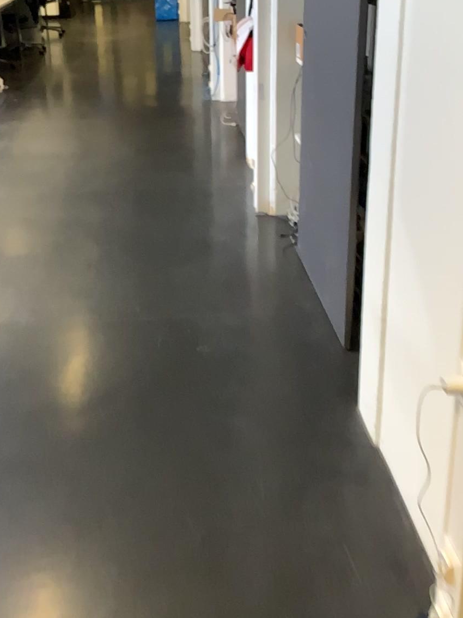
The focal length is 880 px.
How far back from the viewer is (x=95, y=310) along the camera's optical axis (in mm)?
3661

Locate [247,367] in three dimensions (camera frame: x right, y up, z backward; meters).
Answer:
(0.05, -0.21, -3.22)

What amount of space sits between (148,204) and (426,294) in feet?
9.72

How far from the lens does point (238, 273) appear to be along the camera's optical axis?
4.01 metres

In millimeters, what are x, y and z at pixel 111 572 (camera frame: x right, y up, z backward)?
(-304, -666, -2244)

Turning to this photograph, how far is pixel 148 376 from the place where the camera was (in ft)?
10.4

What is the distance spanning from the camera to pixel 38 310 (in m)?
3.66

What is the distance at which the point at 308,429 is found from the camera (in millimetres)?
2847

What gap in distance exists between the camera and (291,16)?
4.26 m

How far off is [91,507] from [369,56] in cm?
162

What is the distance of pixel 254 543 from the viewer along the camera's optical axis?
7.69 ft

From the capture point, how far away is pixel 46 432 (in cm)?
283

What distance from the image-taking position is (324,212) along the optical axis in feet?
11.2

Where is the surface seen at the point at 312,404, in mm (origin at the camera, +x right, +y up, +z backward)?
(271, -321, -2986)
